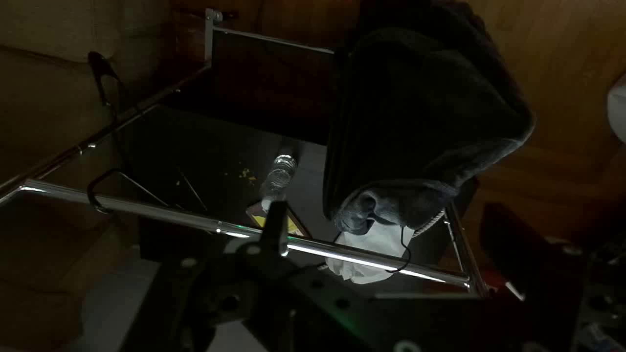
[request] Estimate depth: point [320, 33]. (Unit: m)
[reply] 1.355 m.
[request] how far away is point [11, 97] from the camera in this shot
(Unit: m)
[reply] 0.916 m.
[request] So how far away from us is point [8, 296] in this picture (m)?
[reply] 0.972 m.
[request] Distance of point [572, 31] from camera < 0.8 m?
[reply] No.
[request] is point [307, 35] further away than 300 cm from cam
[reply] No.
